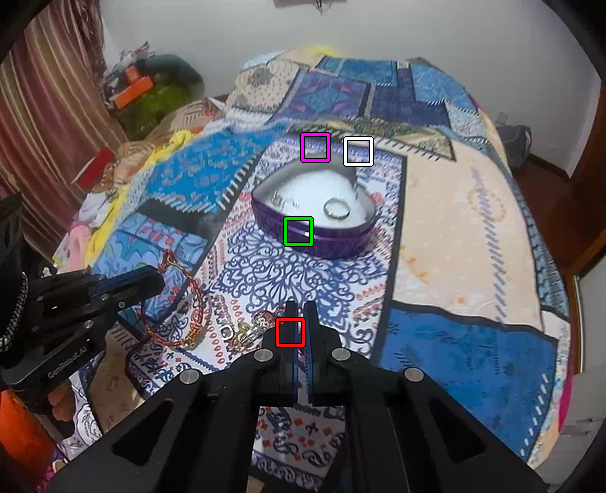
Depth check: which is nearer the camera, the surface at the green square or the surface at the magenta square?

The surface at the green square is closest.

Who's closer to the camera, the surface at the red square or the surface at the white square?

The surface at the red square, by the look of it.

